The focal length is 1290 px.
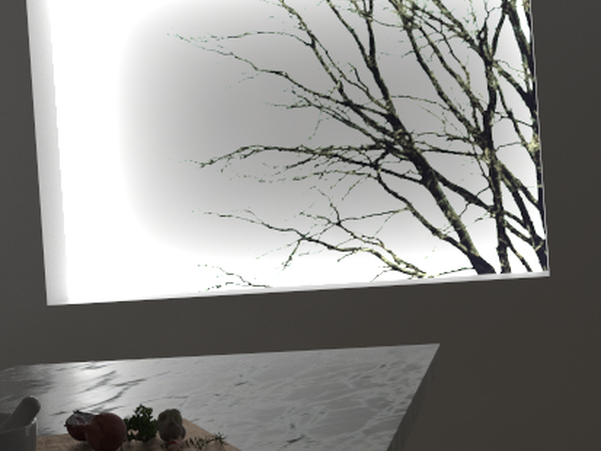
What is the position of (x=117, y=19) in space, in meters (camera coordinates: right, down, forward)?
(-0.69, -0.78, 4.90)

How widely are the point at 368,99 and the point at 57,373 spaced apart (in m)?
2.45

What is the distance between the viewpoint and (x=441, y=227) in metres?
4.72

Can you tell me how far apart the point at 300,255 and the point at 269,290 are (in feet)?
1.11

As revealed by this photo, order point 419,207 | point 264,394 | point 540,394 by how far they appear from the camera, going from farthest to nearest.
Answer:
point 419,207 > point 540,394 > point 264,394

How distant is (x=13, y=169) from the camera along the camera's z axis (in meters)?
4.56

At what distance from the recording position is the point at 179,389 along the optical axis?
86.7 inches

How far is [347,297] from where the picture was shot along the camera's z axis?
14.4ft

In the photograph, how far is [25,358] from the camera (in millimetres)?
4589

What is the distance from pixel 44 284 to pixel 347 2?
1.49 metres

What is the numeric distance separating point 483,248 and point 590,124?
2.30ft

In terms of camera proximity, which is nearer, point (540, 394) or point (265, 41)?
point (540, 394)

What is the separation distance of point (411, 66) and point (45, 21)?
1335 millimetres

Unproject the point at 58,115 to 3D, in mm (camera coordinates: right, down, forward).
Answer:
(-917, -420, 4953)

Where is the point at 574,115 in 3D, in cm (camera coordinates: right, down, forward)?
(90, -36, 422)

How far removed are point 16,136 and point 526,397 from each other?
1.97 meters

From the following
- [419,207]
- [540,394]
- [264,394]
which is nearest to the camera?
[264,394]

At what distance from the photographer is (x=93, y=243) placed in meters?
4.95

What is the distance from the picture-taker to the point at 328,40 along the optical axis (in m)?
4.76

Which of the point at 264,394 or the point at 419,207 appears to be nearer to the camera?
the point at 264,394

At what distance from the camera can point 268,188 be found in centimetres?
482

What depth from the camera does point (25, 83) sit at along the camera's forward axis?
179 inches
